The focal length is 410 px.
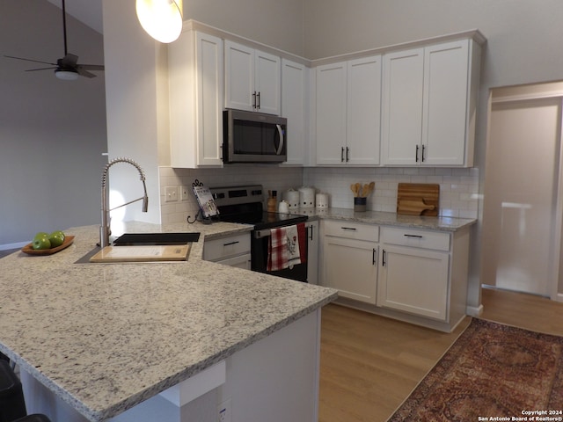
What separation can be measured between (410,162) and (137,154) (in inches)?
90.8

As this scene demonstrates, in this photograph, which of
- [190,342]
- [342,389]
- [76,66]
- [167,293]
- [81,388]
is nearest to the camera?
[81,388]

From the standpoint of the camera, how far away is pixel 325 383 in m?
2.50

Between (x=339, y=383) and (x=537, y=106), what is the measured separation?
329cm

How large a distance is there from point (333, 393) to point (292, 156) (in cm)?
228

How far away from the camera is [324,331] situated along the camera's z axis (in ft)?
10.8

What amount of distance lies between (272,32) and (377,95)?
1.38 m

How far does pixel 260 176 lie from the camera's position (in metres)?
4.07

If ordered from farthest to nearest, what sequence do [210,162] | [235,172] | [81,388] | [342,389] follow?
[235,172] > [210,162] > [342,389] > [81,388]

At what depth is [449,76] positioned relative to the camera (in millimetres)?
3303

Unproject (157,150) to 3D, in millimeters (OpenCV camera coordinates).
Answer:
(-955, -462, 3119)

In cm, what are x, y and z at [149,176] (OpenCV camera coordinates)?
(-103, -27, 320)

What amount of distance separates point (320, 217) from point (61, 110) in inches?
216

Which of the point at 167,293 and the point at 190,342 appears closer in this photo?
the point at 190,342

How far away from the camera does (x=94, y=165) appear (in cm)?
740

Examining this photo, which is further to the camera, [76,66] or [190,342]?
[76,66]

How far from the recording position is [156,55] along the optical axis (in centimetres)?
305

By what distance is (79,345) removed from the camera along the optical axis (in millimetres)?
1006

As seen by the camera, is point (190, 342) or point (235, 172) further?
point (235, 172)

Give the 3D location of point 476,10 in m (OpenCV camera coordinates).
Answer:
(1.66, -1.71, 3.47)

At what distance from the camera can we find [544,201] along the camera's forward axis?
13.1 feet

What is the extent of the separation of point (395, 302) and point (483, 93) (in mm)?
1941

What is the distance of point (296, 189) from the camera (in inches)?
176
